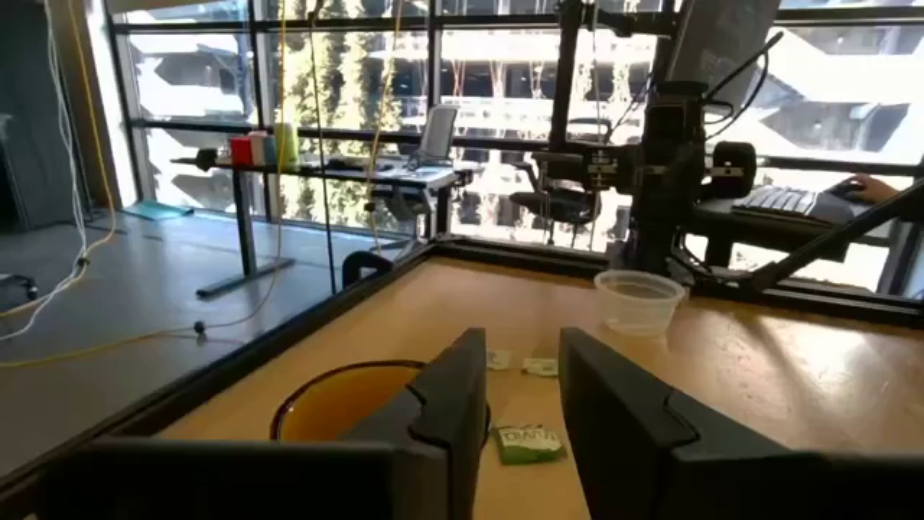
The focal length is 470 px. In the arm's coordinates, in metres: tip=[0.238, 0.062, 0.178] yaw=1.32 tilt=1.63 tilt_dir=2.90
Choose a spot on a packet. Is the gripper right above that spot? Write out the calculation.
Packet: pixel (530, 442)
Spot straight below the gripper: below the image
Error right in the image: about 0.053 m
Error up in the image: about 0.211 m
Image right, in the arm's axes = (cos(yaw), sin(yaw)) = (cos(1.32), sin(1.32)) = (0.248, 0.969)
Image up, in the arm's axes = (-sin(yaw), cos(yaw)) = (-0.969, 0.248)
Move = error right * image right + error up * image up = 0.053 * (0.248, 0.969) + 0.211 * (-0.969, 0.248) = (-0.191, 0.104) m
New position = tip + move = (0.238, 0.062) + (-0.191, 0.104) = (0.047, 0.166) m
Length of the move = sqrt((-0.191)^2 + 0.104^2) = 0.217 m
Lined up (within 0.02 m)? 0.217 >= 0.02, so no
